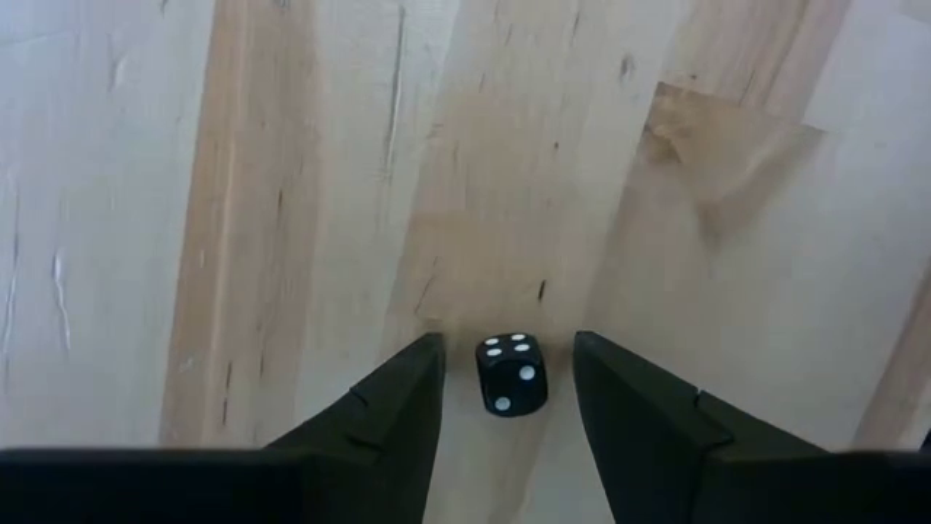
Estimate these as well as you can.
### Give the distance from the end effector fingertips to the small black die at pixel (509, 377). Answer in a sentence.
The Euclidean distance from the gripper fingertips to the small black die at pixel (509, 377) is 0.7 centimeters.

